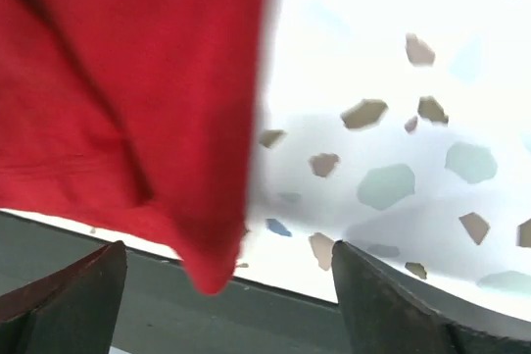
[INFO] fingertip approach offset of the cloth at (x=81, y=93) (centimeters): 4.7
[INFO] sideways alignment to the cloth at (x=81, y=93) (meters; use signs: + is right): -0.057
